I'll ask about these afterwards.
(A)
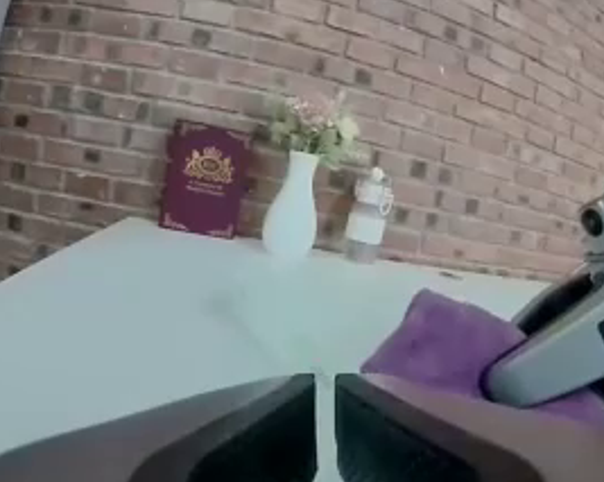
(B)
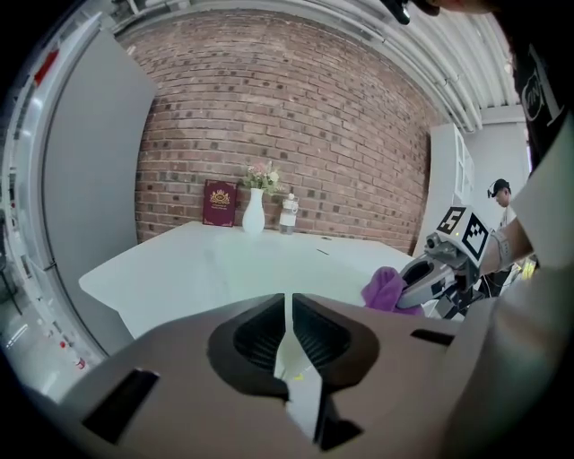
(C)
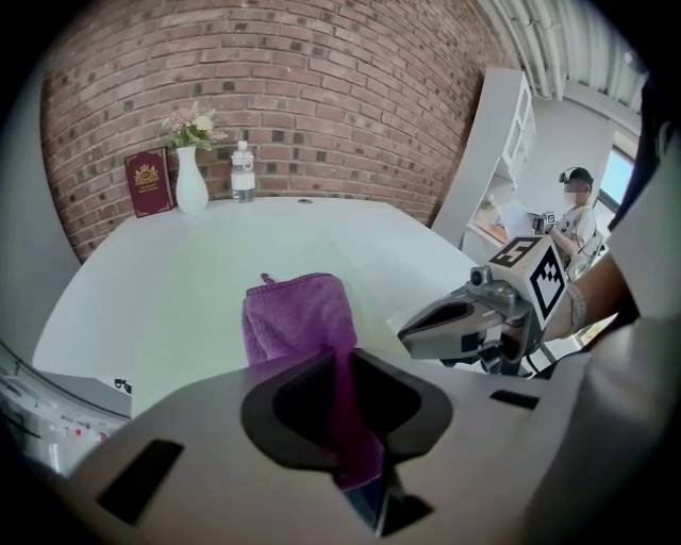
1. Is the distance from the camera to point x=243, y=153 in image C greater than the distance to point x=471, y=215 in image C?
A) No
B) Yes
A
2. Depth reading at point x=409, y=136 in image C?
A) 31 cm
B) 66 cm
B
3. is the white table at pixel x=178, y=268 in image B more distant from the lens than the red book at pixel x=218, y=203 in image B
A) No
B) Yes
A
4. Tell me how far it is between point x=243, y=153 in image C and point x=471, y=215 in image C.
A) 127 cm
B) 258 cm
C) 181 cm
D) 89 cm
A
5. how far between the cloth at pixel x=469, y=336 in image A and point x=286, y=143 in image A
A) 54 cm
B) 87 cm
A
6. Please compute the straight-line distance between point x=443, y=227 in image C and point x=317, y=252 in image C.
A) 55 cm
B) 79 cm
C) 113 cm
C
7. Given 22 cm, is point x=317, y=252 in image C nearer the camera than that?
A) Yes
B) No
B
